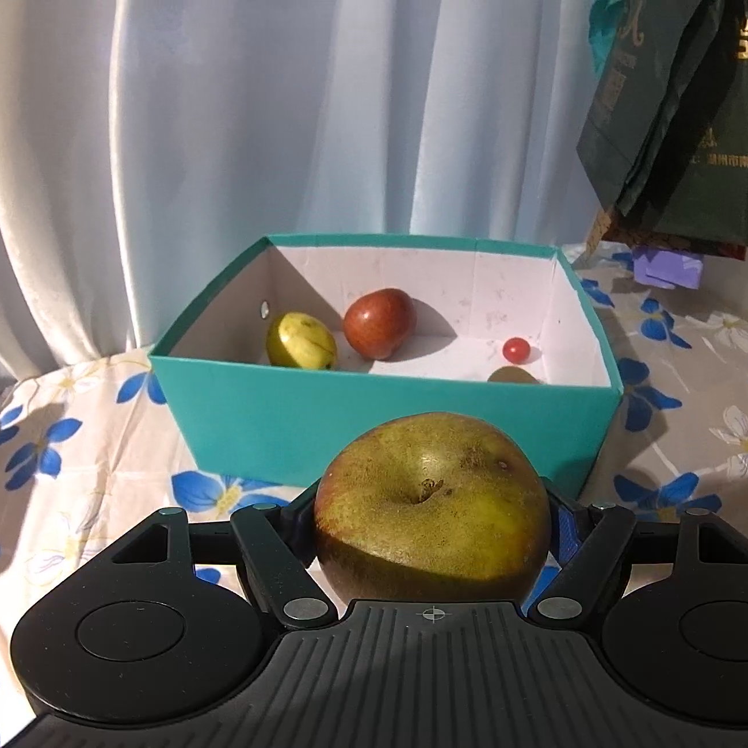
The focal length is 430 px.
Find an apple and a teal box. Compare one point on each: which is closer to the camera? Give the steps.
Apple: at (432, 507), depth ≈ 10.0 cm
Teal box: at (250, 419), depth ≈ 24.5 cm
Compare the depths: 10.0 < 24.5
Closer: apple
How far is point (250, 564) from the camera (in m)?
0.07
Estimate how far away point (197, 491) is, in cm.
27.7
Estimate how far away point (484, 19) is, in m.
0.34
